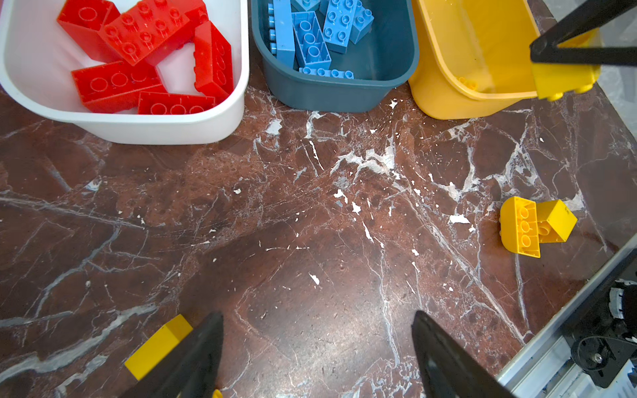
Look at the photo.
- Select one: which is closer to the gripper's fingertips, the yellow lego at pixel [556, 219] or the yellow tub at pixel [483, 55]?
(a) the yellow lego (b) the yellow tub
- a
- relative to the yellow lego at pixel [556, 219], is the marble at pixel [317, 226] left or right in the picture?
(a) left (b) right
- a
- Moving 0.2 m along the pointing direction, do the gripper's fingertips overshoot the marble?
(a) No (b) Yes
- b
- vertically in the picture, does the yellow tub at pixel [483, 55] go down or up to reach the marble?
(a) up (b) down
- b
